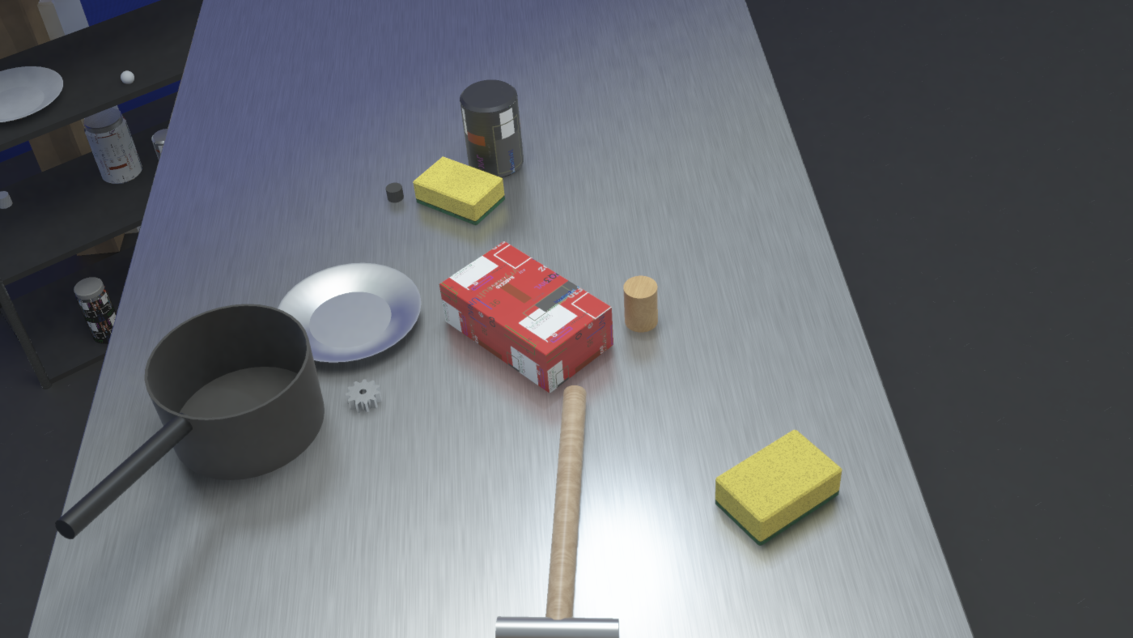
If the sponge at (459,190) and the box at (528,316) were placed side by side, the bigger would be the box.
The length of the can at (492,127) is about 0.4 ft.
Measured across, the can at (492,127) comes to 0.2 ft.
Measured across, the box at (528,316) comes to 0.4 ft.
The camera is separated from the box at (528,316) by 4.5 ft.
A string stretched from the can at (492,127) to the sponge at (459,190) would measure 0.3 ft.
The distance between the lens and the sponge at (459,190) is 5.2 ft.
